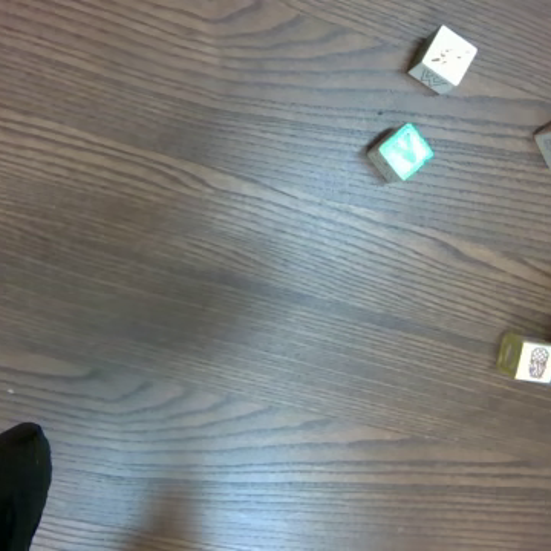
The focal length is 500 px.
- Can you estimate how wide the block at column 444, row 58 actually is?
(A) 56 millimetres
(B) 34 millimetres
- (B)
